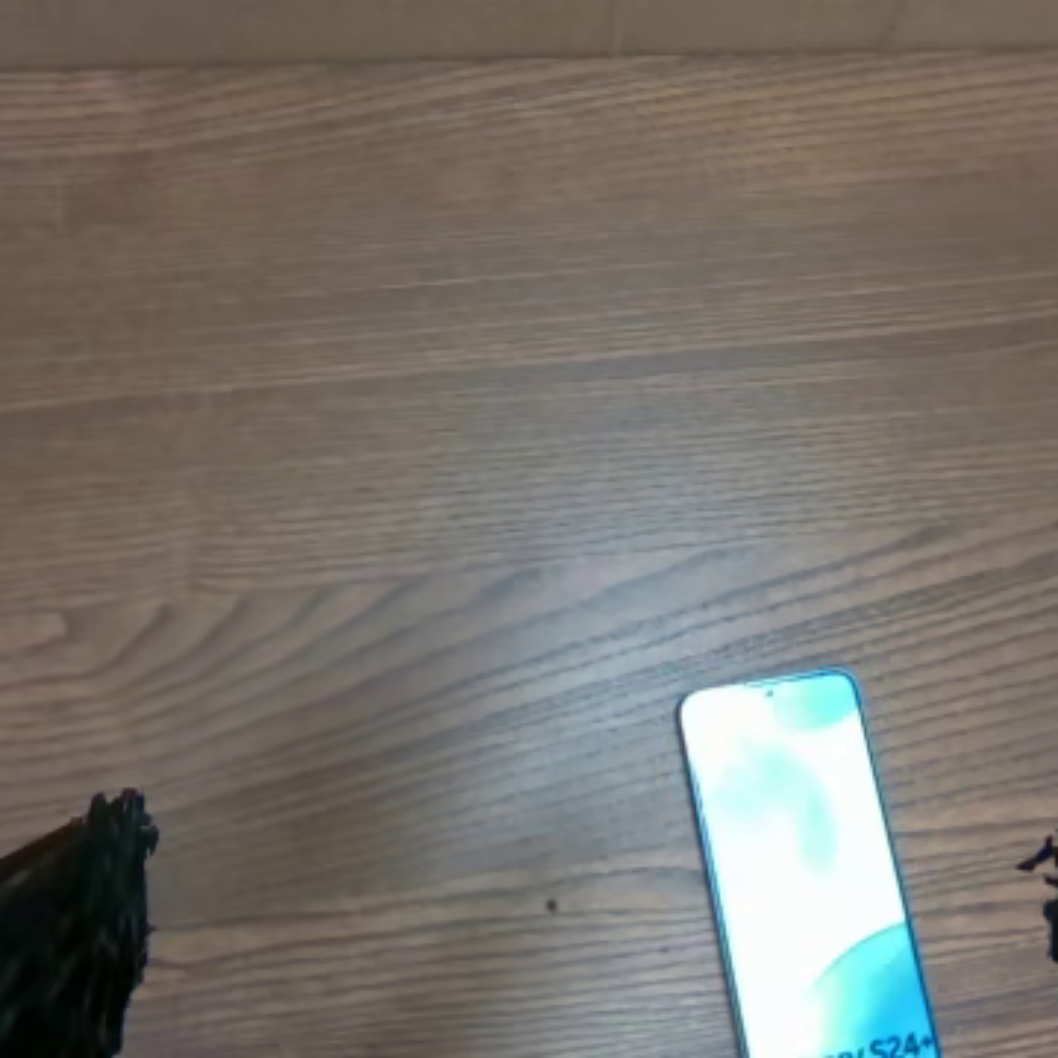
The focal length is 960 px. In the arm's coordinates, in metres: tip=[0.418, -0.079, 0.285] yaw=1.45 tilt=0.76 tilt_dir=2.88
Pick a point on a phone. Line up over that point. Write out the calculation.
Phone: at (821, 944)
Spot straight below the gripper: (504, 831)
Error right in the image ≈ 0.123 m
Error up in the image ≈ -0.041 m
Image right, in the arm's axes = (cos(yaw), sin(yaw)) = (cos(1.45), sin(1.45)) = (0.121, 0.993)
Image up, in the arm's axes = (-sin(yaw), cos(yaw)) = (-0.993, 0.121)
Move = error right × image right + error up × image up = 0.123 × (0.121, 0.993) + (-0.041) × (-0.993, 0.121) = (0.056, 0.117) m
Goal = tip + move = (0.418, -0.079) + (0.056, 0.117) = (0.474, 0.038) m
Length of the move = √(0.056² + 0.117²) = 0.130 m
Lined up already (within 0.02 m)? 0.130 ≥ 0.02, so no
